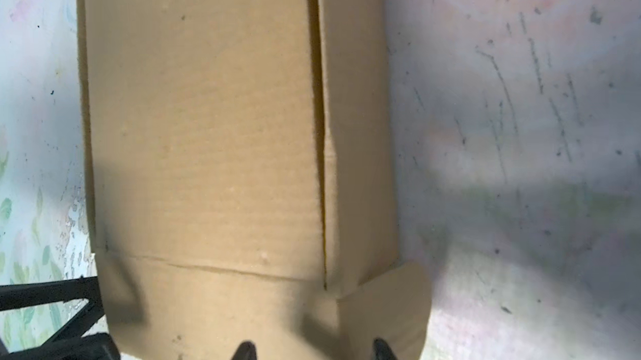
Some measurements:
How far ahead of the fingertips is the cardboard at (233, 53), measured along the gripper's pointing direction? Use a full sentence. Along the tool axis, the cardboard at (233, 53) sits beyond the tool tip by 6.0 centimetres.
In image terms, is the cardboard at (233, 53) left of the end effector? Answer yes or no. Yes.
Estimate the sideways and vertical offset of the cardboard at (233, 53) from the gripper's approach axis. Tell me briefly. Move the gripper 2.4 centimetres left and 6.6 centimetres up.
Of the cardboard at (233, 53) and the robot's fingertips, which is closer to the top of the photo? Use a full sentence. The cardboard at (233, 53) is nearer the top of the photo than the robot's fingertips.
